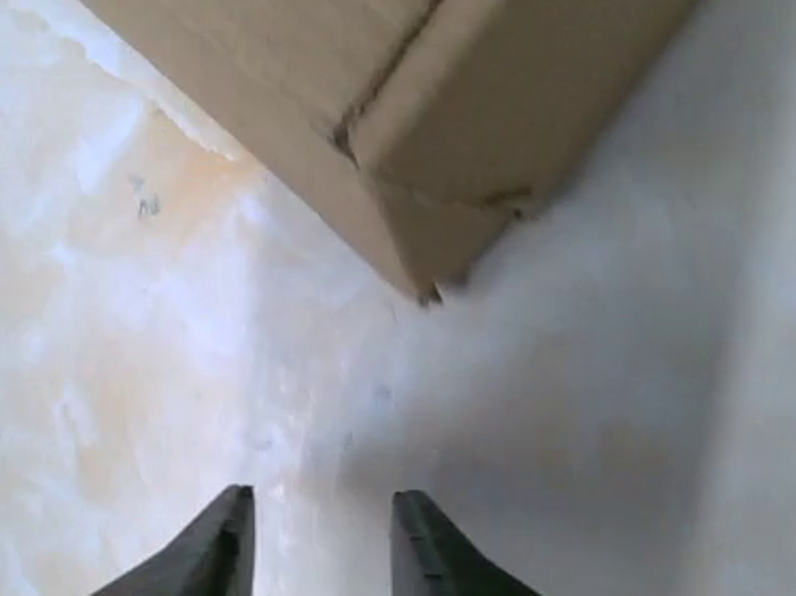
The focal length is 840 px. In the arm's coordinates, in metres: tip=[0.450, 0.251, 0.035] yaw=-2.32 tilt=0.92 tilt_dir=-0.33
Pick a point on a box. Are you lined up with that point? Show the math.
Box: pixel (423, 54)
Spot straight below the gripper: (351, 505)
Offset right in the picture ~ 0.036 m
Offset up in the picture ~ 0.064 m
Picture right, in the arm's axes = (cos(yaw), sin(yaw)) = (cos(-2.32), sin(-2.32)) = (-0.681, -0.732)
Picture up, in the arm's axes = (-sin(yaw), cos(yaw)) = (0.732, -0.681)
Move = offset right * picture right + offset up * picture up = 0.036 * (-0.681, -0.732) + 0.064 * (0.732, -0.681) = (0.022, -0.070) m
Goal = tip + move = (0.450, 0.251) + (0.022, -0.070) = (0.472, 0.181) m
Distance to move = sqrt(0.022**2 + (-0.070)**2) = 0.073 m
Lined up (within 0.02 m)? 0.073 >= 0.02, so no
